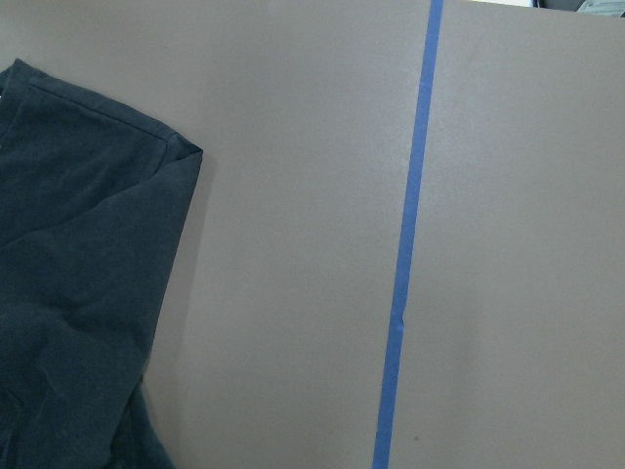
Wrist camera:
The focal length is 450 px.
Along the camera's viewing axis, the point at column 370, row 287 is 0.318 meters out.
The estimated depth of the point at column 235, row 107 from the camera is 0.359 meters.
The picture puts the point at column 317, row 60 at a depth of 0.368 meters.
The camera's distance to the point at column 103, row 266 comes out to 0.321 meters.
A straight line from the point at column 385, row 427 to the point at column 306, row 421 would be 0.052 meters long.
The range from the camera to the point at column 531, row 397 is 0.296 meters.
The estimated depth of the point at column 306, row 421 from the camera is 0.296 meters.
From the lens, the point at column 385, row 427 is about 0.294 meters away.
